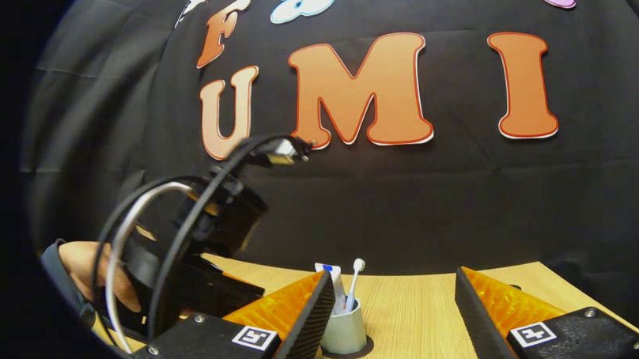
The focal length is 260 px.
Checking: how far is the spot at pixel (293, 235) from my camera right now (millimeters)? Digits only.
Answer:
690
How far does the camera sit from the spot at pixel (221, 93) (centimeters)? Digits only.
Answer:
77.2
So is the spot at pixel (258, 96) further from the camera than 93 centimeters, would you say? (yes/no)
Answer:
No.
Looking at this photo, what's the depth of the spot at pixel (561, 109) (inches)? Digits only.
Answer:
13.4
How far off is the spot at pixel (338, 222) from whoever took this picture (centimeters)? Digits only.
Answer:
62.9
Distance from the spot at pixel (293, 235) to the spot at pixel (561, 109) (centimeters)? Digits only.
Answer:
76.5
